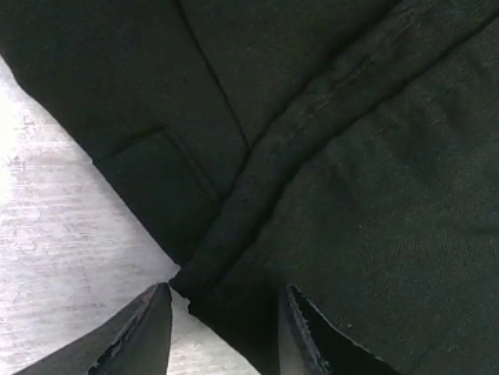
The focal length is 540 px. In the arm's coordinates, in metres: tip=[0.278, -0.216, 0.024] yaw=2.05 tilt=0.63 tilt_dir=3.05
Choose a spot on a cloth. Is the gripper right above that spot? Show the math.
Cloth: at (404, 109)
Spot straight below the gripper: (215, 282)
Offset right in the image ≈ 0.057 m
Offset up in the image ≈ 0.047 m
Image right, in the arm's axes = (cos(yaw), sin(yaw)) = (cos(2.05), sin(2.05)) = (-0.461, 0.887)
Image up, in the arm's axes = (-sin(yaw), cos(yaw)) = (-0.887, -0.461)
Move = offset right * image right + offset up * image up = 0.057 * (-0.461, 0.887) + 0.047 * (-0.887, -0.461) = (-0.068, 0.029) m
Target = tip + move = (0.278, -0.216) + (-0.068, 0.029) = (0.210, -0.187) m
Length of the move = sqrt((-0.068)^2 + 0.029^2) = 0.074 m
Lined up (within 0.02 m)? 0.074 >= 0.02, so no
